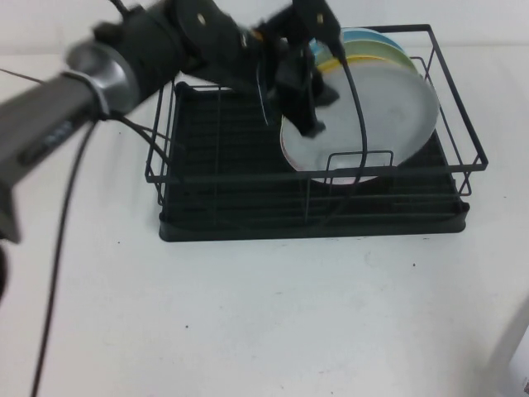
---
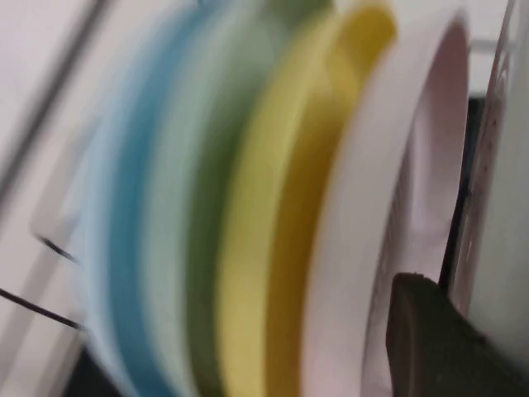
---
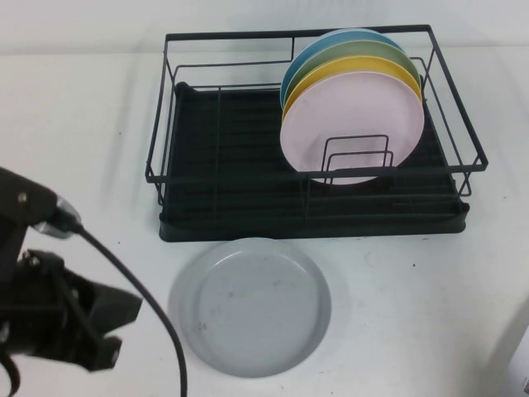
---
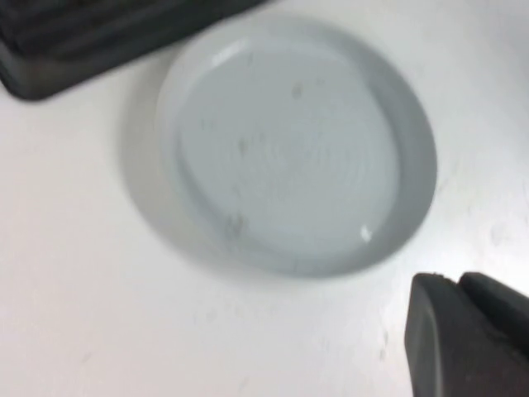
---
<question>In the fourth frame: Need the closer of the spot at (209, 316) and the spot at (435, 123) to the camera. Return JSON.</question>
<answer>{"answer": "spot at (209, 316)"}</answer>
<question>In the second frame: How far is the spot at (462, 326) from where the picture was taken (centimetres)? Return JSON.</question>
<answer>{"answer_cm": 9.4}</answer>
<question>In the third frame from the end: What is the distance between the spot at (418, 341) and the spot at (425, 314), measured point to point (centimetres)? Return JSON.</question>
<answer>{"answer_cm": 0.9}</answer>
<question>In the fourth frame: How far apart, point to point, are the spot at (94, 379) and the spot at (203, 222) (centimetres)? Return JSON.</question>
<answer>{"answer_cm": 11.5}</answer>
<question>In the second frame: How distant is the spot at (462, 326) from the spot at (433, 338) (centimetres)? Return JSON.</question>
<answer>{"answer_cm": 1.0}</answer>
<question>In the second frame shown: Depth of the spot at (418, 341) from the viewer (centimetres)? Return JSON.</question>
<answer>{"answer_cm": 8.7}</answer>
